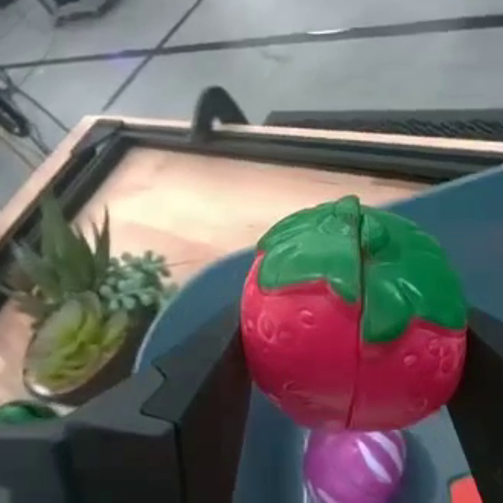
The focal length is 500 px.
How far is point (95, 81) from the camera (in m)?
3.314
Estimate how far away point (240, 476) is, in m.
0.241
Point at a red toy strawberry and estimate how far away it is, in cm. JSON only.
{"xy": [351, 317], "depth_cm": 7.8}
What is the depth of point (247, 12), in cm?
291.5
